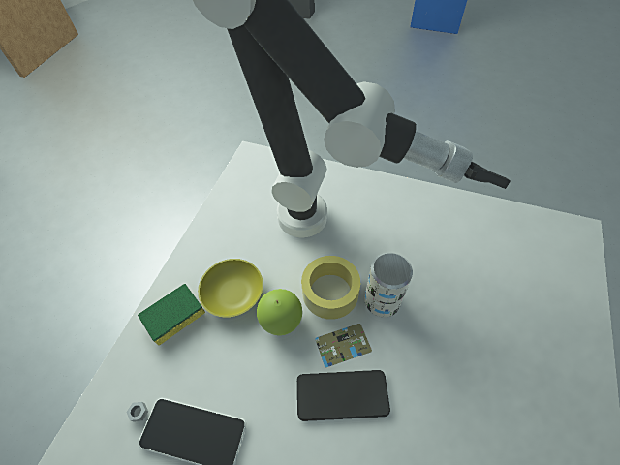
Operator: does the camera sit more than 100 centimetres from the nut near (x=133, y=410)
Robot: no
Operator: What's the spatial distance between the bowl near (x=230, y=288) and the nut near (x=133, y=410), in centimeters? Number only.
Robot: 24.9
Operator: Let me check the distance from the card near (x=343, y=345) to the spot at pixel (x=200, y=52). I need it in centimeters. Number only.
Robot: 244.8
